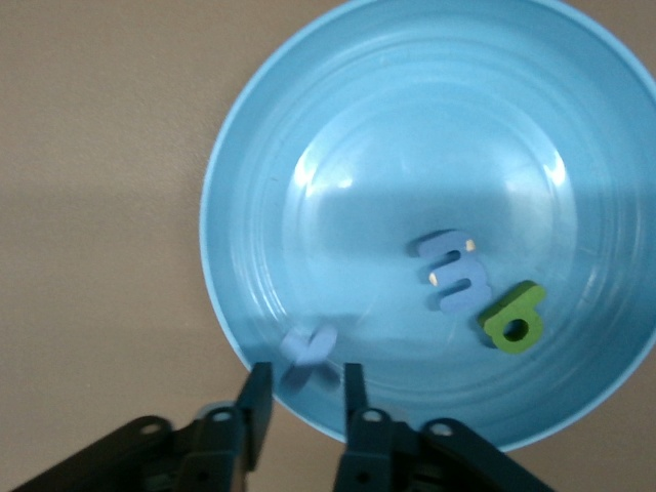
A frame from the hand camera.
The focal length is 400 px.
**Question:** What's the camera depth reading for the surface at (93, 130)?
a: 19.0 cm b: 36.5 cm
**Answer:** a

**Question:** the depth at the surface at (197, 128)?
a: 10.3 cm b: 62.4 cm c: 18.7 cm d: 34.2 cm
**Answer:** c

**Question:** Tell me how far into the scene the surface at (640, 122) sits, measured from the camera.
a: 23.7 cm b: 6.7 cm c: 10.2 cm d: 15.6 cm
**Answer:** d

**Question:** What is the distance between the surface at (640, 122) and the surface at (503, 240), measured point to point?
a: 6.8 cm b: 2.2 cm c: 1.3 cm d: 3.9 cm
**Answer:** a

